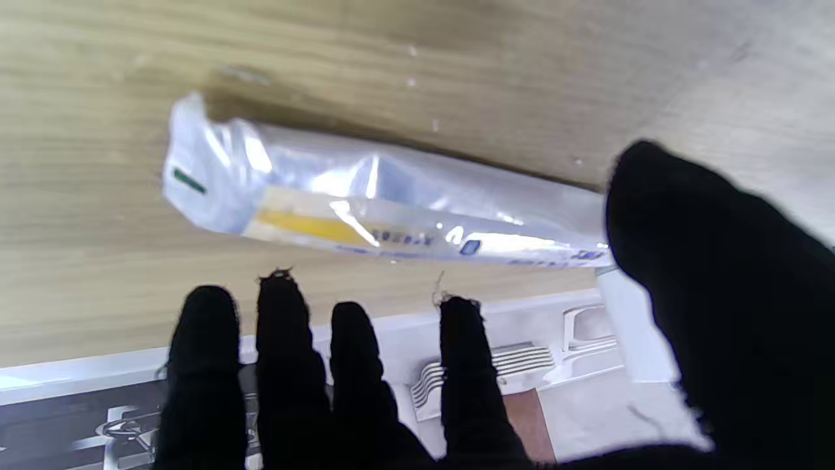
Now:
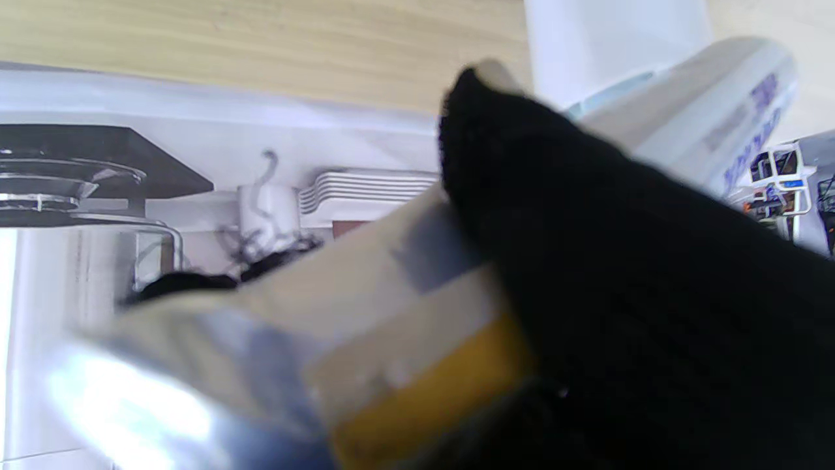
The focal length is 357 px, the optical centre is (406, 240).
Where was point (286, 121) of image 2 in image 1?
[392, 327]
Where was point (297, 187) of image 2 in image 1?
[408, 383]
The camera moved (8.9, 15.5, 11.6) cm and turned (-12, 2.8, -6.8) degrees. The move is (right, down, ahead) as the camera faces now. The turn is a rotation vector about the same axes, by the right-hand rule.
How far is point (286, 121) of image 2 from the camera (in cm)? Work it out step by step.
In image 1: (392, 327)
Lens distortion: small
With the camera's turn undone = (392, 327) rotated by (12, -2.8, 6.8) degrees = (369, 248)
Shift in y = 248 - 121 = 127 px
Pixels from centre = 248 - 240 = 8 px
Depth = (focal length * move down - pixels from centre * move ahead) / shift = (357 * 15.5 - 8 * 11.6) / 127 = (5533.5 - 92.8) / 127 = 5440.7 / 127 = 42.8 cm
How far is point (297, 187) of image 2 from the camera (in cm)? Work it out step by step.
In image 1: (408, 383)
Lens distortion: small
With the camera's turn undone = (408, 383) rotated by (12, -2.8, 6.8) degrees = (379, 300)
Shift in y = 300 - 187 = 113 px
Pixels from centre = 300 - 240 = 60 px
Depth = (focal length * move down - pixels from centre * move ahead) / shift = (357 * 15.5 - 60 * 11.6) / 113 = (5533.5 - 696) / 113 = 4837.5 / 113 = 42.8 cm
